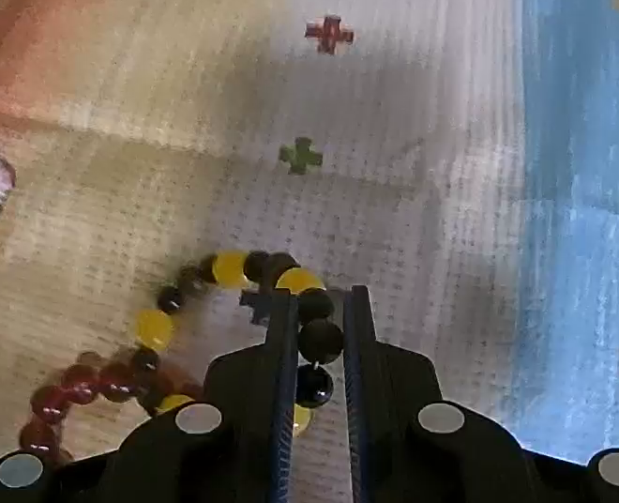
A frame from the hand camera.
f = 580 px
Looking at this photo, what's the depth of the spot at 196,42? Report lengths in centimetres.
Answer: 22.8
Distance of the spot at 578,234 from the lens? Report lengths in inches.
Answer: 7.8
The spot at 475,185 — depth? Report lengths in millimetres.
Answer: 205
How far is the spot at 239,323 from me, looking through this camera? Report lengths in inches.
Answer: 7.5
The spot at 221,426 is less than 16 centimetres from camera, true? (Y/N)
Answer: Y.
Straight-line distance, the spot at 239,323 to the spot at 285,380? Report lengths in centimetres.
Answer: 9.3
